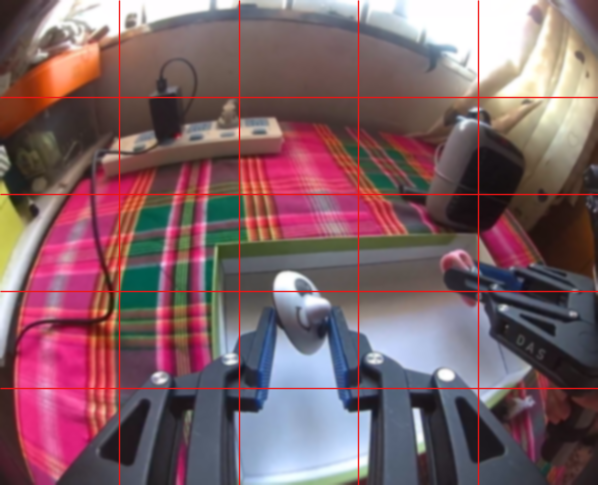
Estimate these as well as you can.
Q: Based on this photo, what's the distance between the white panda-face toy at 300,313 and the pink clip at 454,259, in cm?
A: 13.0 cm
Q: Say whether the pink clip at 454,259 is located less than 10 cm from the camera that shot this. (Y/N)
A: N
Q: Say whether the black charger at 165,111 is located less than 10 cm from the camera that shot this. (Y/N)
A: N
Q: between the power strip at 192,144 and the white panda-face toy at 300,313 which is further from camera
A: The power strip
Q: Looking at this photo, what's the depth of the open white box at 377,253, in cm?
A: 18.1 cm
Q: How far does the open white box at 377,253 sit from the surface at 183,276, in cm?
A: 15.2 cm
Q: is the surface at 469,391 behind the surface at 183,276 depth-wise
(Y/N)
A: N
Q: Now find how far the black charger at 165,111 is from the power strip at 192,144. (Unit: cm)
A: 6.1 cm
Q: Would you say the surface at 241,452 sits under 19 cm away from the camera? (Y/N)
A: Y
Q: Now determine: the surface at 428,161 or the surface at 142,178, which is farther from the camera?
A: The surface at 428,161
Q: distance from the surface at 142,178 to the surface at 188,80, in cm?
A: 23.6 cm
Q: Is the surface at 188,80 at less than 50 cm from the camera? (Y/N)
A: Y
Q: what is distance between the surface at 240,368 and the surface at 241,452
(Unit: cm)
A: 8.0 cm
